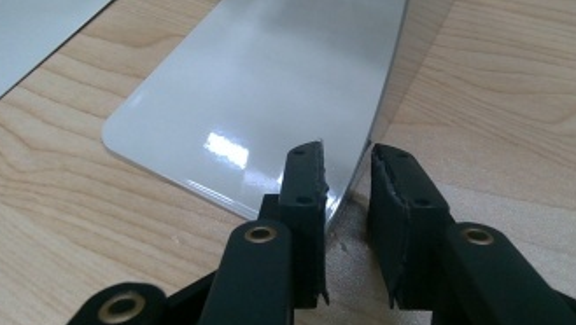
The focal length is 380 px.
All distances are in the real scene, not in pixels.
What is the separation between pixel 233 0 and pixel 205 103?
0.057 meters

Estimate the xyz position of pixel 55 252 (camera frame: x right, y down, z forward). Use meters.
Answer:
(-0.067, 0.026, 0.114)

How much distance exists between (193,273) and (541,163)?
111 mm

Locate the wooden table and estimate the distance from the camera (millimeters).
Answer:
(559, 86), 129 millimeters

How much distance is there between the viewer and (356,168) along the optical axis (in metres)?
0.116

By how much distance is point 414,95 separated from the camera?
132 millimetres

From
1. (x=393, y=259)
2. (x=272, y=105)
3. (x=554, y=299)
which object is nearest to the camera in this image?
(x=554, y=299)

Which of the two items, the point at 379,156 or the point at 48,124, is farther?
the point at 48,124

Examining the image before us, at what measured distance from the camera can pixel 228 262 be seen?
63mm

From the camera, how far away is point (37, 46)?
0.161 m

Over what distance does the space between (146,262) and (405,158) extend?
77mm

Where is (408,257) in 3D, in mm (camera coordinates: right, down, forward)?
(24, 19, 73)

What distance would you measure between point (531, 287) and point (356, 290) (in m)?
0.052

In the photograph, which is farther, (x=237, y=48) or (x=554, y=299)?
(x=237, y=48)

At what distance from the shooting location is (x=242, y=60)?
0.146 meters

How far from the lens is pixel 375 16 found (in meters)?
0.154

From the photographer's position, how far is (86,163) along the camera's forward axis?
12.9cm

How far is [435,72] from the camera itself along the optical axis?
0.137m
